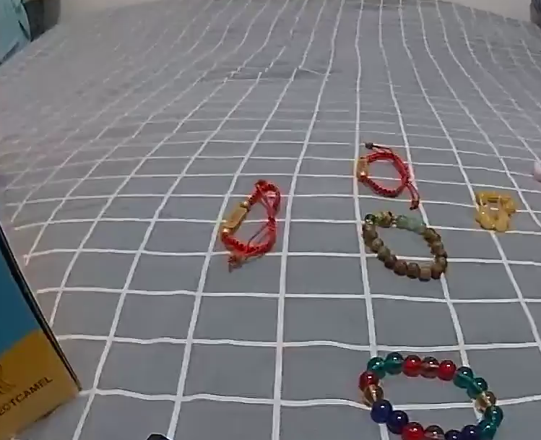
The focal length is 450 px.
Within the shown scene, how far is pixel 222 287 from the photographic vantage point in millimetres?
265

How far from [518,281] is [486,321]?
0.165ft

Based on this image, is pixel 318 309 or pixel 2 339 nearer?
pixel 2 339

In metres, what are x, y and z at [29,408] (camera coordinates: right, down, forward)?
(-0.128, 0.086, 0.190)

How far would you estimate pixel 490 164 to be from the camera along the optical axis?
1.324 feet

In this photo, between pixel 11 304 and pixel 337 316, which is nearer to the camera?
pixel 11 304

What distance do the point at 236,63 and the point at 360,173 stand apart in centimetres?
48.2

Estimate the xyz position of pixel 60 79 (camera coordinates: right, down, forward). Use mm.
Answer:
(-433, -303, 807)

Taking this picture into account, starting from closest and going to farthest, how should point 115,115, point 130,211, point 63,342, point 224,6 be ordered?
point 63,342, point 130,211, point 115,115, point 224,6

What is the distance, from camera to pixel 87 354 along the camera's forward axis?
0.229 meters

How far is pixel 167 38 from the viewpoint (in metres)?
0.942

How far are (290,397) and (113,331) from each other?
0.113m

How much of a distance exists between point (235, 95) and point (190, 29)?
1.606 feet

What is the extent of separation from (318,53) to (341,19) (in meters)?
0.262

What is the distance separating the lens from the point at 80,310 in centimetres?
25.7

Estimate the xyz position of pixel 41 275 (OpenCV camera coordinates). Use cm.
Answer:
(-16.6, 3.0, 28.8)

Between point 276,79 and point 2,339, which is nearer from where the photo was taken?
point 2,339

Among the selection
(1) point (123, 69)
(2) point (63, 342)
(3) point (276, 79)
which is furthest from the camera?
(1) point (123, 69)

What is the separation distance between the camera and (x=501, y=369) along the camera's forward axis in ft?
0.659

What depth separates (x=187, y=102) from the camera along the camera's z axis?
585 mm

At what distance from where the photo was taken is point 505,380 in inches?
7.67

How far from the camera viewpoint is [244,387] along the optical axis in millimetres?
203

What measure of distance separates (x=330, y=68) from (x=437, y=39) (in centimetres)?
35.3
